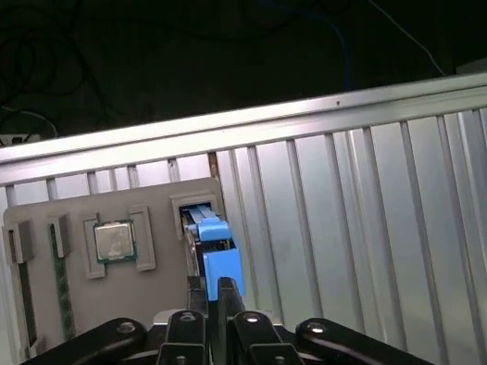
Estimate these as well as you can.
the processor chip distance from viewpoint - 34 cm
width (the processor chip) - 3 cm
